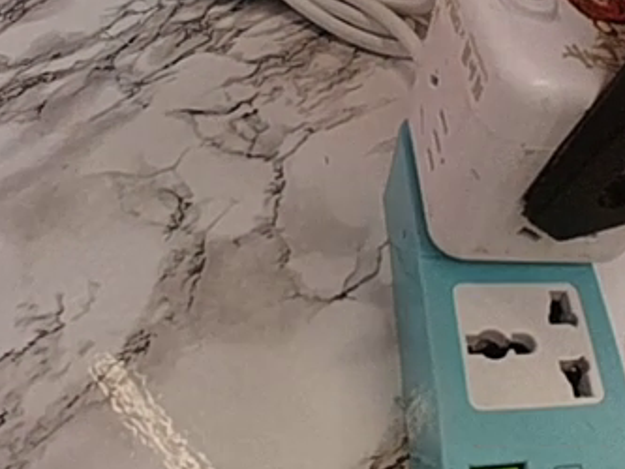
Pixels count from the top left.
- distance camera to the point at [389, 21]: 25.0 centimeters
- depth separation the point at [580, 272] to the point at [147, 77]: 9.2 centimeters
- camera depth of the point at [243, 359]: 17.1 centimeters
- measured distance the point at [45, 406] to the point at [147, 77]: 14.3 centimeters
- Euclidean the point at [38, 216]–the point at [580, 272]: 16.8 centimeters
